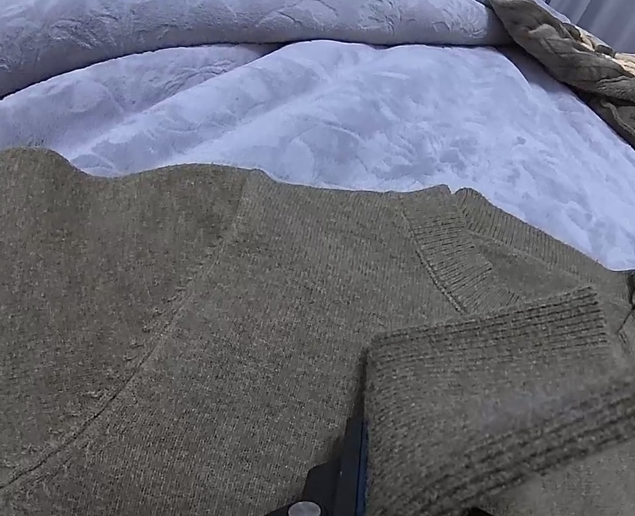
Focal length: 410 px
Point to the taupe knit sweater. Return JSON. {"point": [129, 339]}
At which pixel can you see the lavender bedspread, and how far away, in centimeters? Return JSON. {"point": [276, 97], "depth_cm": 26}
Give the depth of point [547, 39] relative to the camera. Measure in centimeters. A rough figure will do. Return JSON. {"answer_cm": 39}
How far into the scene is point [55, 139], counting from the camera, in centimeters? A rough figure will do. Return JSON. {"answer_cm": 21}
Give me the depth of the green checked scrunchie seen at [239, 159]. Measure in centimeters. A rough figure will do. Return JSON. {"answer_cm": null}
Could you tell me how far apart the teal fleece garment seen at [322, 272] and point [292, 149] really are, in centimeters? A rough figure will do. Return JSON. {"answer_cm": null}
